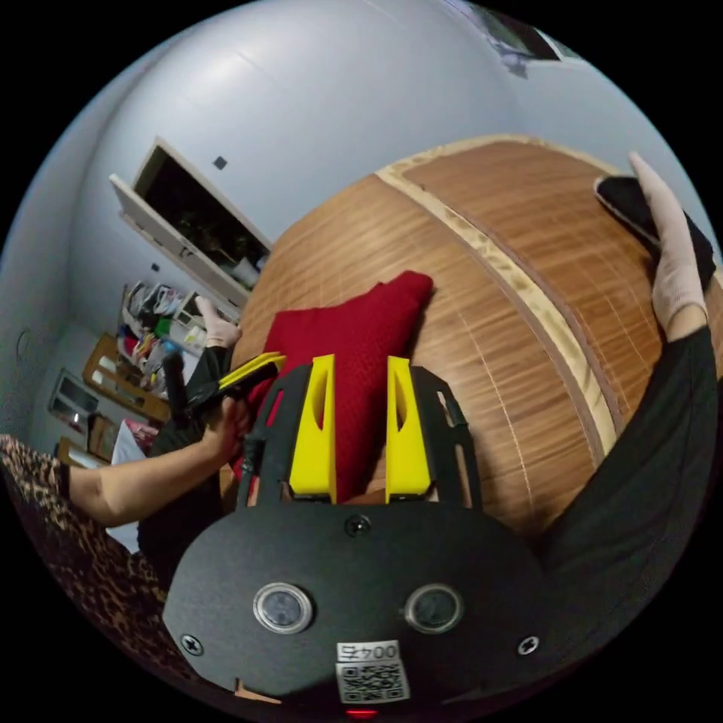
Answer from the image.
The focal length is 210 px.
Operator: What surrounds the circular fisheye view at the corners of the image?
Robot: The corners of the image are black.
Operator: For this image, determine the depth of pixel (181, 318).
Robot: Close to 1875 mm.
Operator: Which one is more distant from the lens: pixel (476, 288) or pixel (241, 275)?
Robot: Pixel (241, 275).
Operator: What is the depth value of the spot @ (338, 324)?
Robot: Depth: 343 mm.
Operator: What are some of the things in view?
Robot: In view are a red cloth, a brown striped surface with a pale patterned band, a black and yellow gripper, people's arms, an open door and a cluttered area in the background.
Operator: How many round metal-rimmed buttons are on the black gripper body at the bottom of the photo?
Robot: There are two round metal-rimmed buttons.
